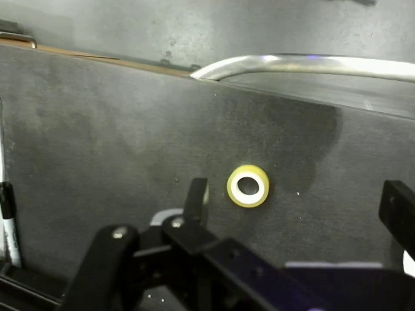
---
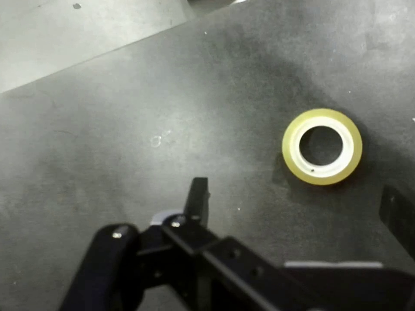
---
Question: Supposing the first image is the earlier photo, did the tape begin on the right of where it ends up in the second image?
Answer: no

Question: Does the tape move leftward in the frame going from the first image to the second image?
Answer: no

